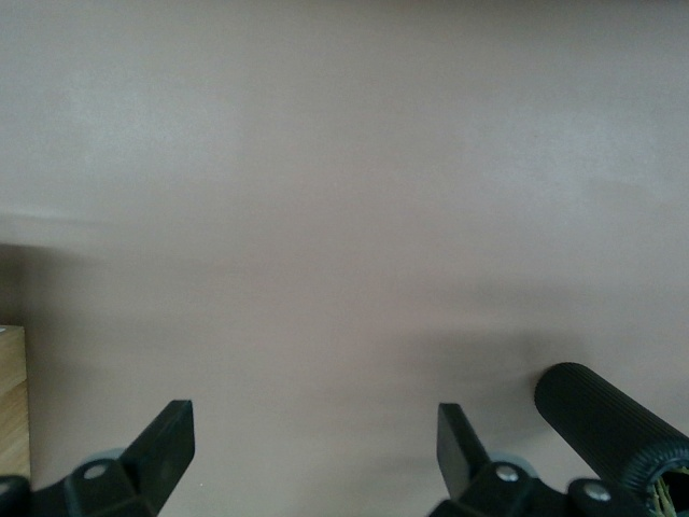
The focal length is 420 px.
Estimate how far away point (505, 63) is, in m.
0.514
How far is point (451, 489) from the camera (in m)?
0.134
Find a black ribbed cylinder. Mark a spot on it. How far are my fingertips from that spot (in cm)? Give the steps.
Where the fingertips would meet: at (319, 411), depth ≈ 16.4 cm
Black ribbed cylinder: at (628, 446), depth ≈ 41.9 cm
Forward = object depth − fingertip depth = 41.9 − 16.4 = 25.5 cm
Right of the fingertips ≈ 29.6 cm
Down from the fingertips ≈ 13.0 cm
Total distance = √(forward² + right² + down²) = √(25.5² + 29.6² + 13.0²) = 41.2 cm
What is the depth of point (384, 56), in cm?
50.7
